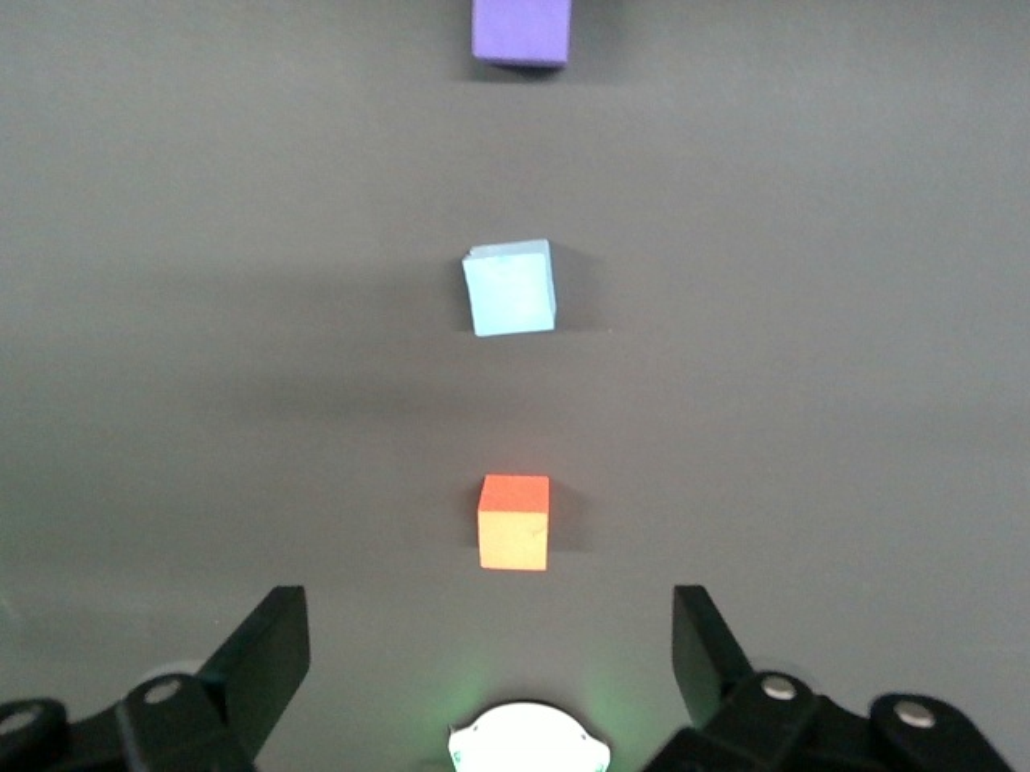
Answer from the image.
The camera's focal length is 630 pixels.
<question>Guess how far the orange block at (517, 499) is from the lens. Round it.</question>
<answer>It's 57 cm away.</answer>
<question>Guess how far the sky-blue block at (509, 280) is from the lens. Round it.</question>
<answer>It's 47 cm away.</answer>
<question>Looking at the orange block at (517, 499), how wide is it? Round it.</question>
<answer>Approximately 6 cm.</answer>
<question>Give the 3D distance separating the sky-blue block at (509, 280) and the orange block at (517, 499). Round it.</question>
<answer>I'd say 21 cm.</answer>
